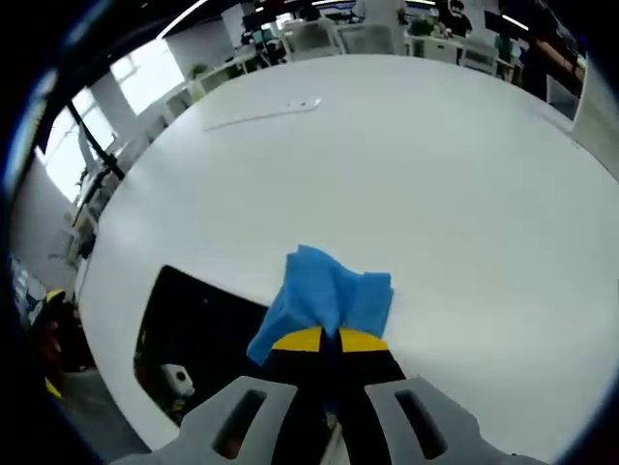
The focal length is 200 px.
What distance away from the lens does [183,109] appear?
10.410 ft

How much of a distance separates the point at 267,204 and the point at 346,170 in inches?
3.55

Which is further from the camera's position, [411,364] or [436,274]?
[436,274]

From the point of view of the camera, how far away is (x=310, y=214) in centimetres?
18.6

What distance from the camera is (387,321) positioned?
0.418 feet

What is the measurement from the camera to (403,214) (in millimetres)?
167

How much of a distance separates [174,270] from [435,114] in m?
0.424

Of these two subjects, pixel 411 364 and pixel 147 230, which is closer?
pixel 411 364

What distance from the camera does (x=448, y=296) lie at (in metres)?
0.125

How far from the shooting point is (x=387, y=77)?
1.202 feet

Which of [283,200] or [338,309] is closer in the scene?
[338,309]

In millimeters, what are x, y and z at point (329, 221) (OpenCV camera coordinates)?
(8, -14, 179)

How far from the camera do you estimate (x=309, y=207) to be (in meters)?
0.191

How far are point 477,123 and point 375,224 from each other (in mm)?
288

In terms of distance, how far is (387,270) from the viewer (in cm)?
14.6

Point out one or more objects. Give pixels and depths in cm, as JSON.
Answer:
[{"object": "bare tabletop", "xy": [434, 195], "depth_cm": 17.2}, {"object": "blue cloth", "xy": [324, 295], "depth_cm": 11.8}]

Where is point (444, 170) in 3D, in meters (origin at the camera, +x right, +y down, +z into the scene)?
(0.134, -0.072, 0.185)

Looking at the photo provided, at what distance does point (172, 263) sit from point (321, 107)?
332 millimetres
